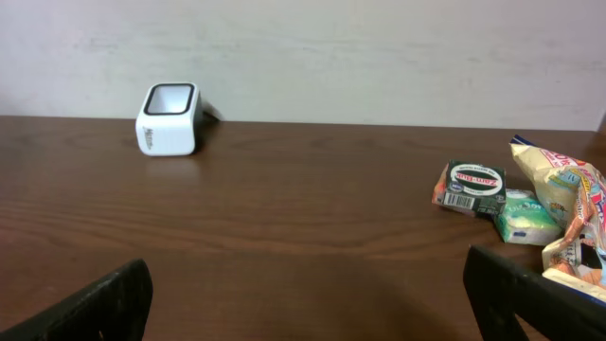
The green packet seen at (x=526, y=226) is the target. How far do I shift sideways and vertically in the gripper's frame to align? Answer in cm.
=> 24.5 centimetres right, then 12.3 centimetres down
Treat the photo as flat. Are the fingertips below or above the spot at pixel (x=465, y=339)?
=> above
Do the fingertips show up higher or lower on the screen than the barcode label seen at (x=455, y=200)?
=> lower
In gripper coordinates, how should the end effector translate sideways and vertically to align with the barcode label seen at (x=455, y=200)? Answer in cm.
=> 18.5 centimetres right, then 11.5 centimetres down
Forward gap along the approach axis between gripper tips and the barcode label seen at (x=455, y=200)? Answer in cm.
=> 24.7 centimetres
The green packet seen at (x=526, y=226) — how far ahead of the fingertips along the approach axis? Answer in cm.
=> 20.4 centimetres
